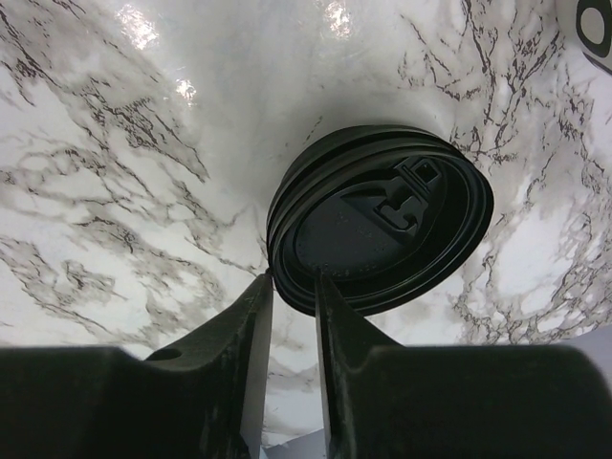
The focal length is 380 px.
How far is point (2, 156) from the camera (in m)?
0.135
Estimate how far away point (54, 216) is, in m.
0.156
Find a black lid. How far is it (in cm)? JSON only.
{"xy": [381, 207], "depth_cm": 16.0}
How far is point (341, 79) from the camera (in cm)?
13.5
